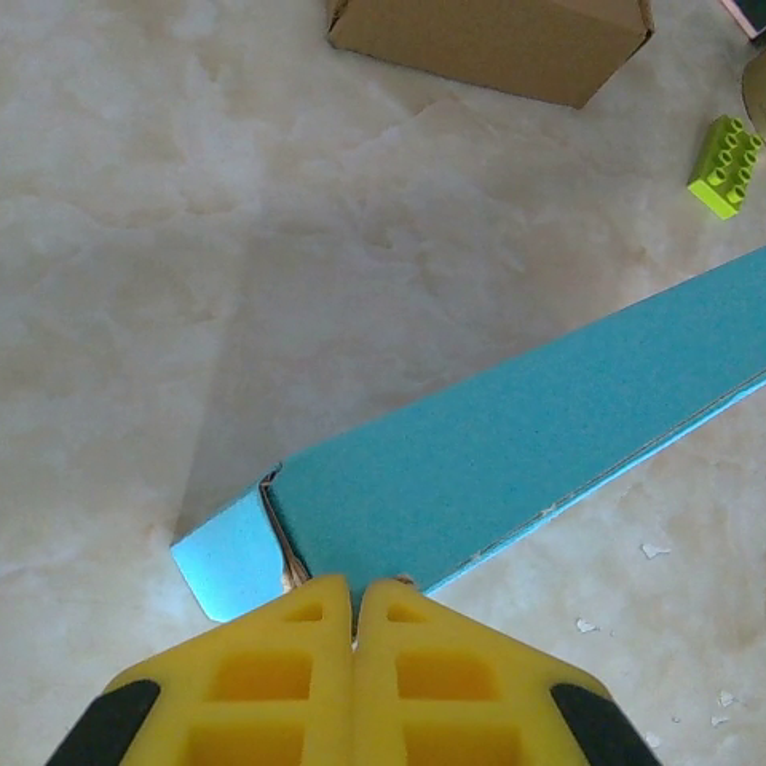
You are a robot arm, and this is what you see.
Prompt: Based on the photo, is the green toy brick at pixel <725, 166> narrow enough to grip with fingers that open to 1 centimetre?
Response: No

Prompt: in the image, relative to the paper box at pixel <551, 431>, is the green toy brick at pixel <725, 166> left or right?
Response: right

Prompt: Imagine the robot picked up the green toy brick at pixel <725, 166> and placed it at the paper box at pixel <551, 431>. Would it have moved the object closer to the camera or farther from the camera?
Response: closer

Prompt: in the photo, does the green toy brick at pixel <725, 166> have to go down or up to get to the paper box at pixel <551, 431>?
Response: down

